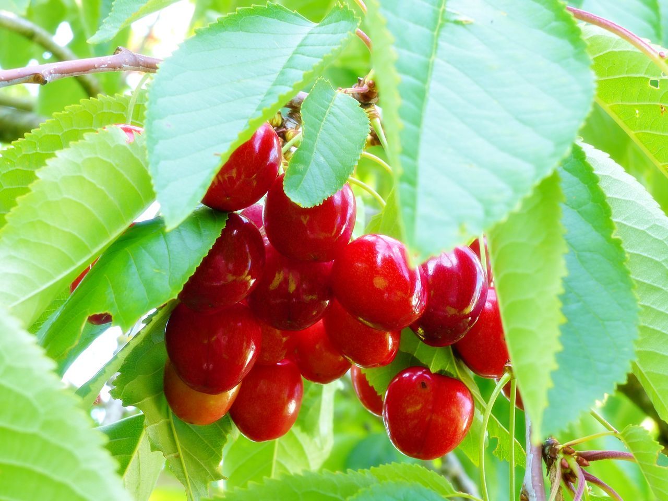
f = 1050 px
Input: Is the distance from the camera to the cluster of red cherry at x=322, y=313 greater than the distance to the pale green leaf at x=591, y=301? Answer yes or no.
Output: Yes.
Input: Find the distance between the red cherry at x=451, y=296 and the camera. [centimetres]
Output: 26.7 centimetres.
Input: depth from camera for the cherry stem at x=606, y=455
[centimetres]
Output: 28.6 centimetres.
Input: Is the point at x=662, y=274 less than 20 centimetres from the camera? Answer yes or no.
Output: No.
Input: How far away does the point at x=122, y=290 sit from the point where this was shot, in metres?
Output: 0.237 metres.
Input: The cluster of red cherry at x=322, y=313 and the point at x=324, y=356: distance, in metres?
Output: 0.023 metres.
